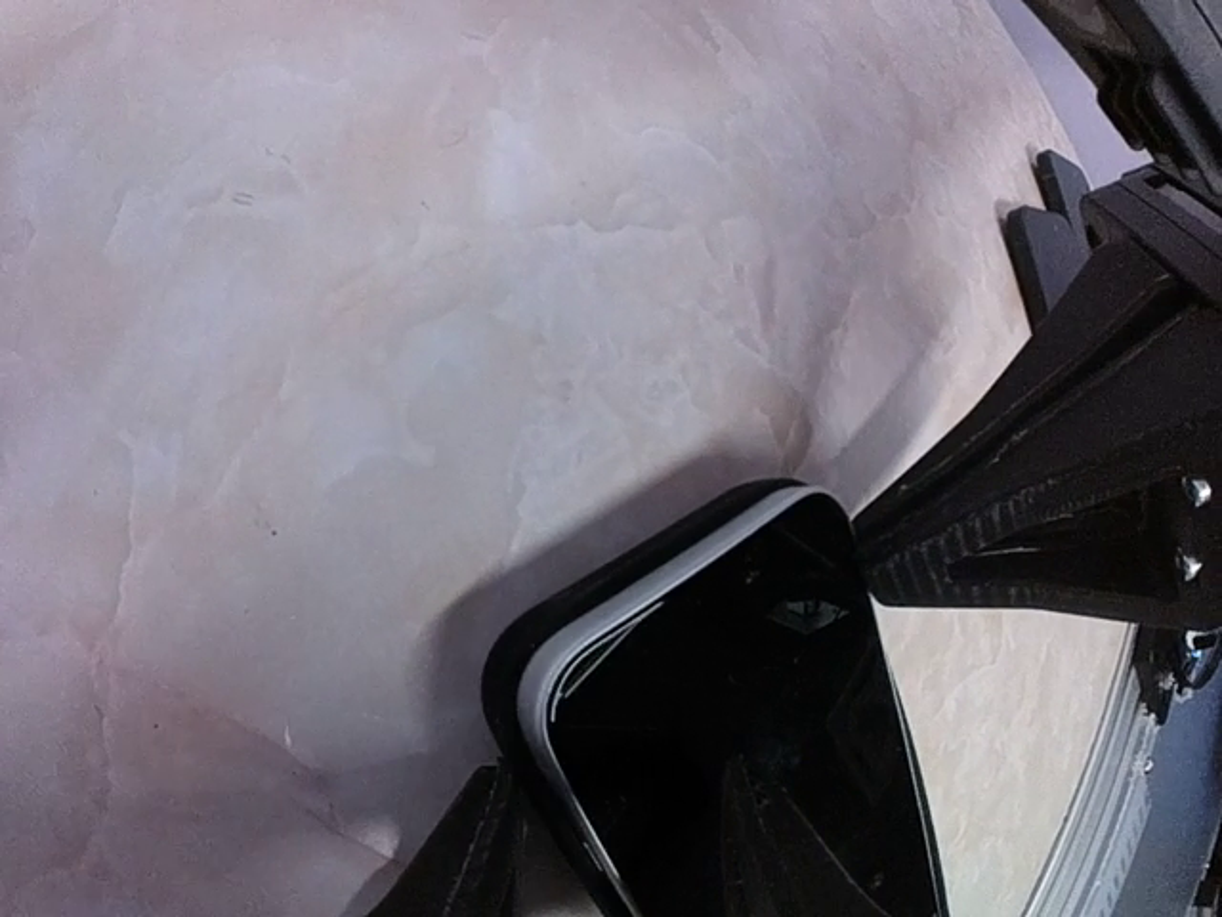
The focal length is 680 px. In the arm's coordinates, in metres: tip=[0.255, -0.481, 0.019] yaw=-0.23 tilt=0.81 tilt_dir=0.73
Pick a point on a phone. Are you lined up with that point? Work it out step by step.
Phone: at (697, 696)
Going straight down, the gripper lands at: (621, 793)
Offset right in the image ≈ 0.012 m
Offset up in the image ≈ 0.015 m
Image right, in the arm's axes = (cos(yaw), sin(yaw)) = (cos(-0.23), sin(-0.23)) = (0.974, -0.228)
Image up, in the arm's axes = (-sin(yaw), cos(yaw)) = (0.228, 0.974)
Move = offset right × image right + offset up × image up = 0.012 × (0.974, -0.228) + 0.015 × (0.228, 0.974) = (0.015, 0.012) m
Target = tip + move = (0.255, -0.481) + (0.015, 0.012) = (0.270, -0.469) m
Length of the move = √(0.015² + 0.012²) = 0.019 m
Lined up (within 0.02 m)? 0.019 < 0.02, so yes
